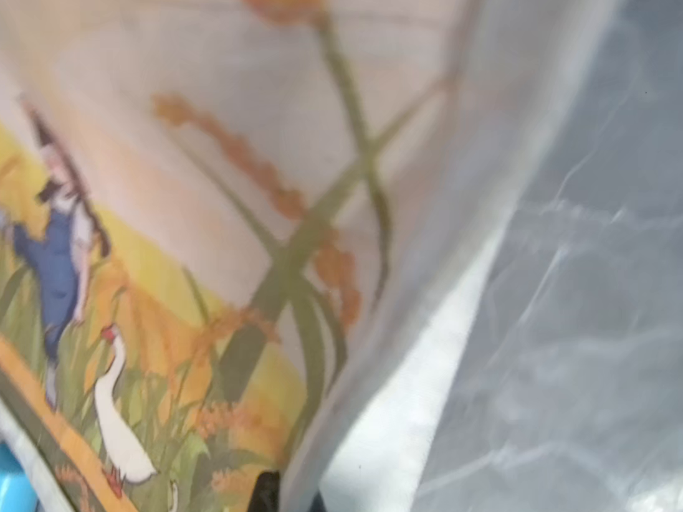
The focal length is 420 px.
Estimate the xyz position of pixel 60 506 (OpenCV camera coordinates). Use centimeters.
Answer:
(-13.9, 11.6, 19.1)

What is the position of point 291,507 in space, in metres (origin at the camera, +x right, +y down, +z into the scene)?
(-0.010, 0.044, 0.077)

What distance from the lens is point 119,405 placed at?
170 millimetres

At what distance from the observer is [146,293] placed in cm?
16.0

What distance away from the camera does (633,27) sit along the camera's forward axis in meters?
0.158

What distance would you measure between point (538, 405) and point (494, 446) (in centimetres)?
2.2

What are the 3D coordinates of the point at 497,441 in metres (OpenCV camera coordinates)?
(0.058, 0.066, 0.170)

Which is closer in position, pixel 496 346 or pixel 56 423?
pixel 496 346

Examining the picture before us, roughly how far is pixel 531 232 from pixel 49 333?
0.216m

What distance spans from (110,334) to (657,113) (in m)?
0.219

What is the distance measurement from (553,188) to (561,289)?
0.034 metres

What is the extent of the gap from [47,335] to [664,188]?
0.259 metres

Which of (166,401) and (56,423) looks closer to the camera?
(166,401)

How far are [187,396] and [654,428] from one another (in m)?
0.167

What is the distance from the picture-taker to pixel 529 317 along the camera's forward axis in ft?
0.548

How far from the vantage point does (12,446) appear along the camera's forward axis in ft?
0.676

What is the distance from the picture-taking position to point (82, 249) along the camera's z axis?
0.562 feet

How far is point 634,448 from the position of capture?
16.1 cm

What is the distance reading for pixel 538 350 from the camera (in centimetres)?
16.7

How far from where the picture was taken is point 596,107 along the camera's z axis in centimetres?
16.1
